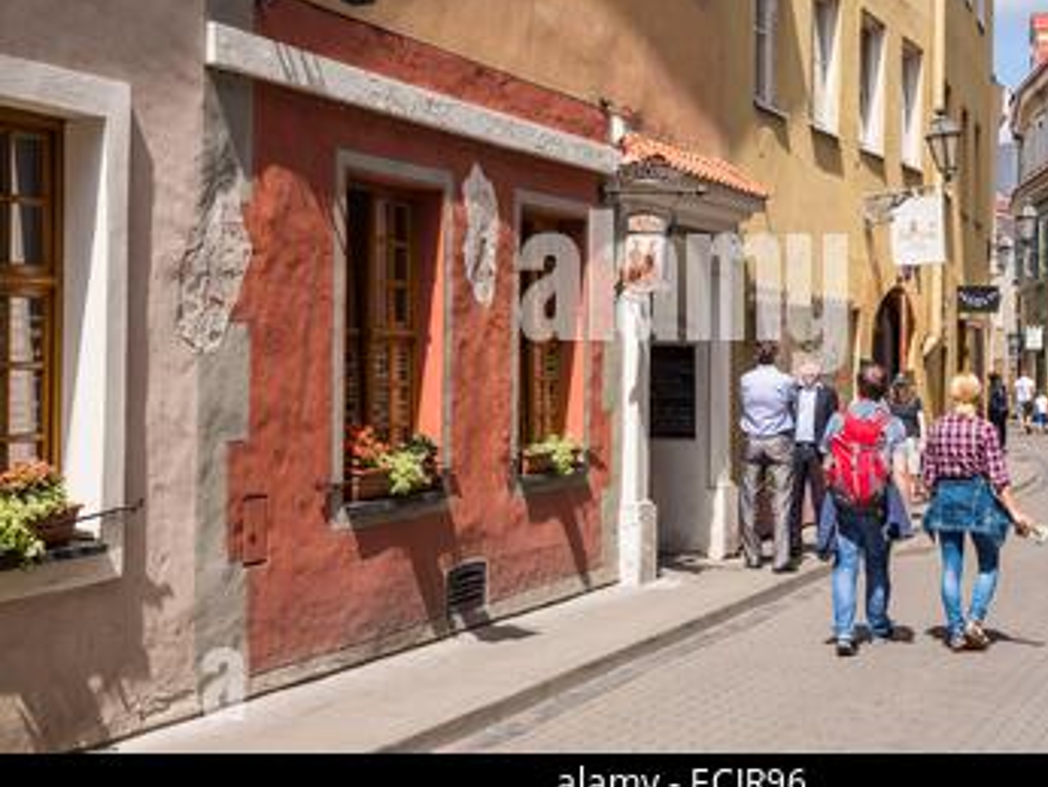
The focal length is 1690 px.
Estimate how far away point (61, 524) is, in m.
6.820
